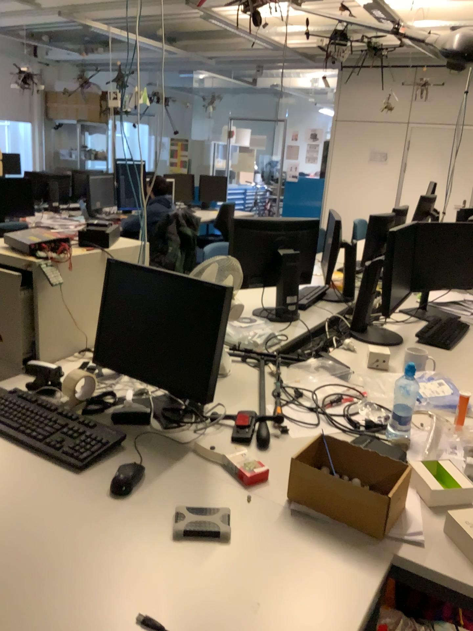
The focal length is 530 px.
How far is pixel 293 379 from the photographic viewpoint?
1906mm

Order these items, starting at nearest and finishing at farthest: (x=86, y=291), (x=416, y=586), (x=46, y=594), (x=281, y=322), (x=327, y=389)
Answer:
(x=46, y=594)
(x=416, y=586)
(x=327, y=389)
(x=86, y=291)
(x=281, y=322)

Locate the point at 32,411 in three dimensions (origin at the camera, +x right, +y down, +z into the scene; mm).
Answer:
(-575, 291, 1492)

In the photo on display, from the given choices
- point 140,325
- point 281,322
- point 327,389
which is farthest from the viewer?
point 281,322

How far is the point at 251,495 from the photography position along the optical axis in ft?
4.08

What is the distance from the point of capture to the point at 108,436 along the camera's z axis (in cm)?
142

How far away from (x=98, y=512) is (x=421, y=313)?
2.13m

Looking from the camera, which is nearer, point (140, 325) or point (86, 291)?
point (140, 325)

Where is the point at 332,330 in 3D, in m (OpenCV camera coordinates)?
(0.46, 0.10, 2.52)

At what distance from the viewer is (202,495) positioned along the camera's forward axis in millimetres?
1234

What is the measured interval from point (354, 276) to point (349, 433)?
1707 mm

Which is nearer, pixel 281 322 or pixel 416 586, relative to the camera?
pixel 416 586

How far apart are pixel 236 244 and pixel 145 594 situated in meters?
1.86

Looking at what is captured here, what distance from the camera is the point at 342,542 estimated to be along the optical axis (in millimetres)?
1118

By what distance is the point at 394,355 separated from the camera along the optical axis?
2.25m

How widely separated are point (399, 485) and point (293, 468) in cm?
24

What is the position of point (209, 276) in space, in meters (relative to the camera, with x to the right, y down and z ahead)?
(-0.09, -0.11, 1.76)

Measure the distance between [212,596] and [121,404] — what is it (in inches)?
30.3

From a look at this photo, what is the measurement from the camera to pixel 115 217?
2209mm

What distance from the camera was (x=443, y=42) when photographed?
2.38 meters

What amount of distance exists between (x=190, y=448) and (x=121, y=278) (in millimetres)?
554

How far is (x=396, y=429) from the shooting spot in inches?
62.6

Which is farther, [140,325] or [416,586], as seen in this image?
[140,325]
